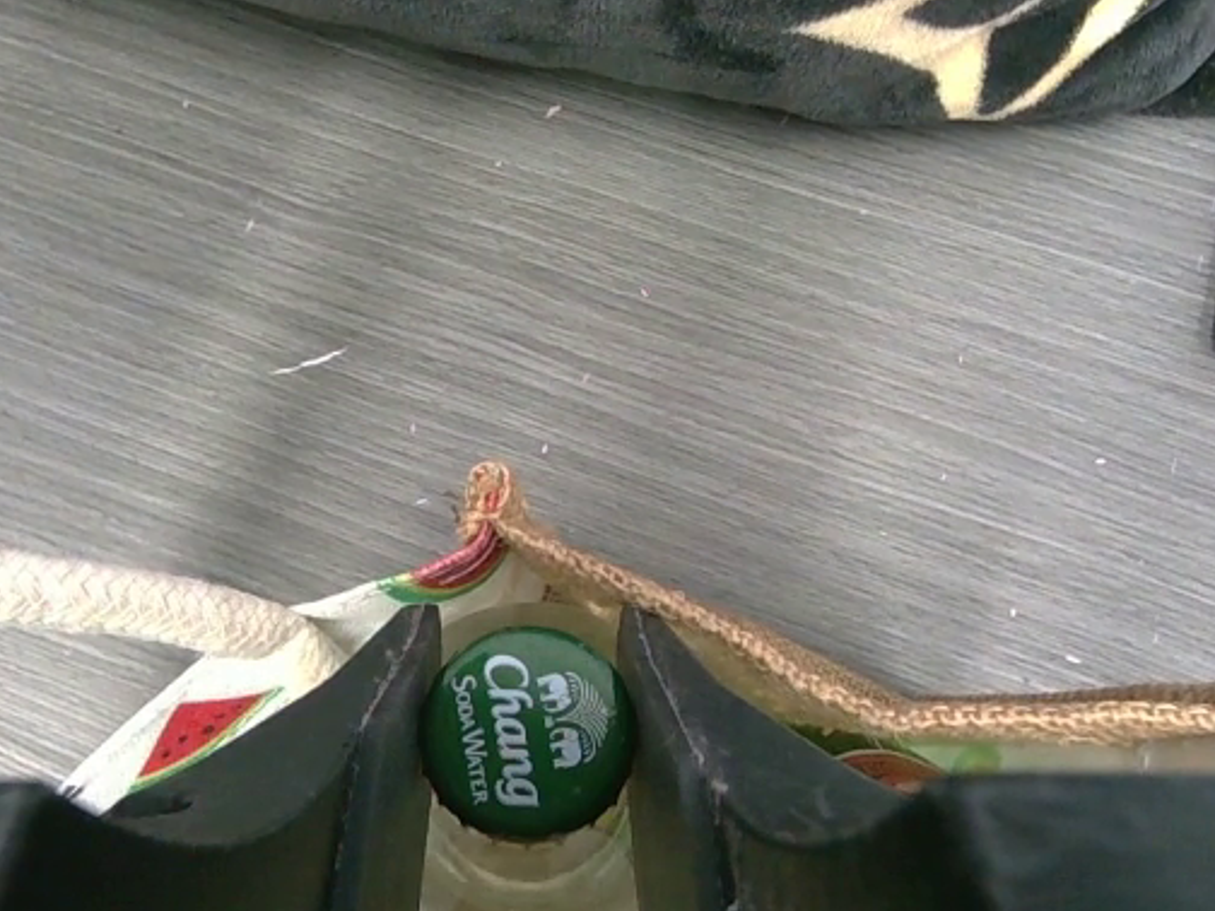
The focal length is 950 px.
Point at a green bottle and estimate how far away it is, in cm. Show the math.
Pixel: (524, 721)
Edges: (430, 779), (625, 779)
Size in the image = 625 - 430 = 195 px
Real size ≈ 2.4 cm
Depth = focal length * real size / size in the image = 950 * 2.4 / 195 = 11.7 cm
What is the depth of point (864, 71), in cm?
26.0
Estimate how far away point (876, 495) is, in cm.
29.6
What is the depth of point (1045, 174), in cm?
31.9
